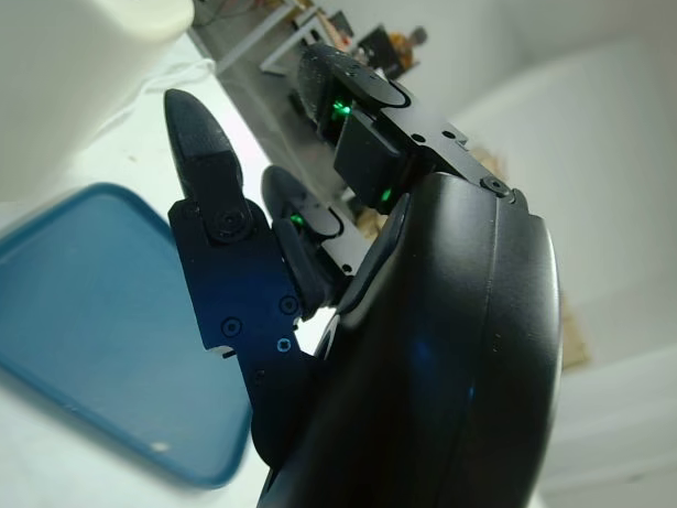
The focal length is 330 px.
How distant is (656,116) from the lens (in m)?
2.872

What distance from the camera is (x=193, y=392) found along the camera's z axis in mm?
273

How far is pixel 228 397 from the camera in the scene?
0.303 metres

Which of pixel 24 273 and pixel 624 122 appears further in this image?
pixel 624 122

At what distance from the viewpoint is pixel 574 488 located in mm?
2358

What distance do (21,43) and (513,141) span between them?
12.616ft

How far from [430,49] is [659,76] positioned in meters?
2.115

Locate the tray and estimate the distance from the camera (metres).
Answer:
(82,320), 0.221 metres

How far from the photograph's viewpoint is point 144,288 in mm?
272

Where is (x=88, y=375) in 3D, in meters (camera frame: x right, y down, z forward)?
(-0.166, 0.081, 0.212)

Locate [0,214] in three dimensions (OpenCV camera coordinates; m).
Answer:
(-0.221, -0.026, 0.201)

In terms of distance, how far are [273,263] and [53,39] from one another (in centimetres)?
15.2

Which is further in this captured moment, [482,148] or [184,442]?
[482,148]

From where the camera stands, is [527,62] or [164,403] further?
[527,62]

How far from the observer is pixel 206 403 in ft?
0.917

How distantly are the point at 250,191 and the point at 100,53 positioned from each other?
355mm

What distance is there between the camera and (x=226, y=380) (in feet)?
1.008

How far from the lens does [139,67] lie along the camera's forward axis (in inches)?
6.52
